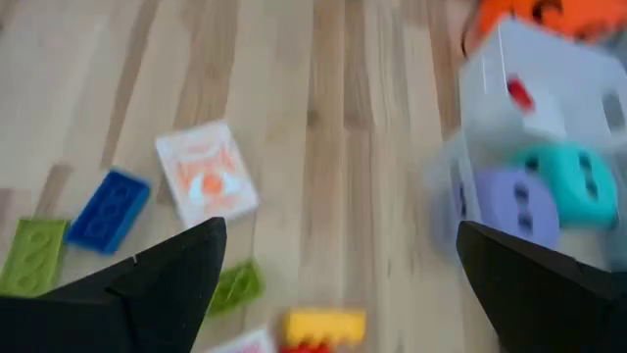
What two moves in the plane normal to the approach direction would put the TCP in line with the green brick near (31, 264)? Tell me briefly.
About 222 millimetres to the left and 88 millimetres down.
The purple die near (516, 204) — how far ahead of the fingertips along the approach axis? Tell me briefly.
Around 165 millimetres forward.
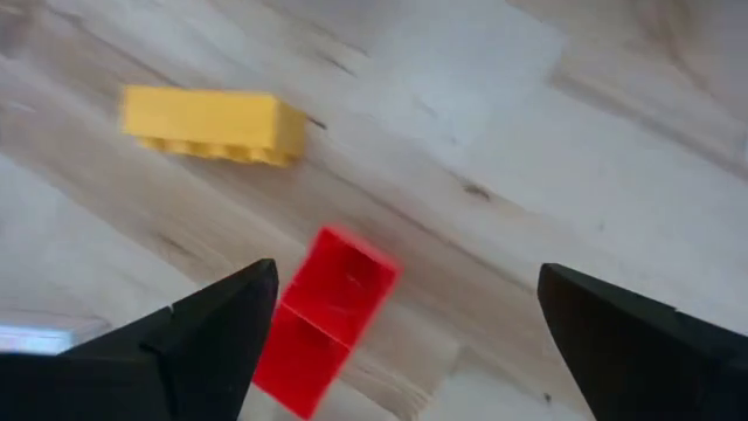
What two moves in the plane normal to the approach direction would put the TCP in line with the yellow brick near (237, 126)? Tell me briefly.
About 62 millimetres to the left and 36 millimetres up.
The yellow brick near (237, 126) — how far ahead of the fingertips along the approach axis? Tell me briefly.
Around 49 millimetres forward.
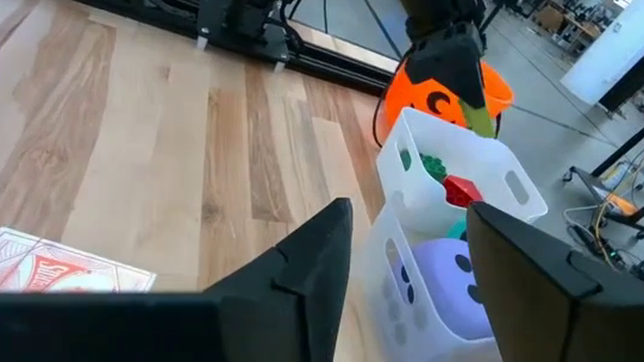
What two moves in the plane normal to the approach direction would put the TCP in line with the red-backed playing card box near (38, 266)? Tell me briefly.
About 207 millimetres to the left and 88 millimetres down.
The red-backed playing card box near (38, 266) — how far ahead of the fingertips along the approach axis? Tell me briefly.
Around 91 millimetres forward.
